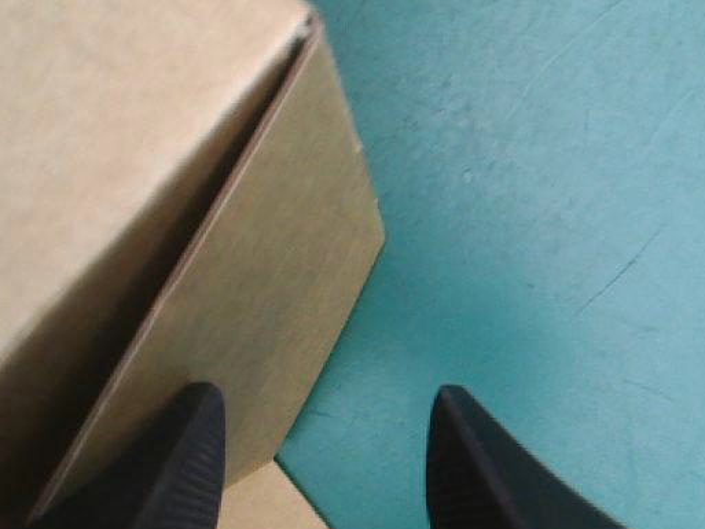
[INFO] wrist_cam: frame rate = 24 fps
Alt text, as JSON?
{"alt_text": "Close-up of brown cardboard beside a scuffed teal surface, with two dark gripper fingers at the bottom edge."}

The spot at pixel (511, 492) closer than the point at (539, 162)? Write 1 for yes and 0 for no.
1

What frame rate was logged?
24 fps

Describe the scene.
Brown cardboard, with a flap standing slightly apart from the rest, fills the left side of the view. To the right is a teal surface with scratches and scuff marks. Two dark, blurry gripper fingers reach in from the bottom edge.

Is the separation between the spot at pixel (384, 458) and the camera under 400 mm? Write 1 for yes and 0 for no.
1

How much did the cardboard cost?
The photo can't show what the cardboard cost.

What's the depth to the spot at pixel (248, 528)?
Looks like 285 mm.

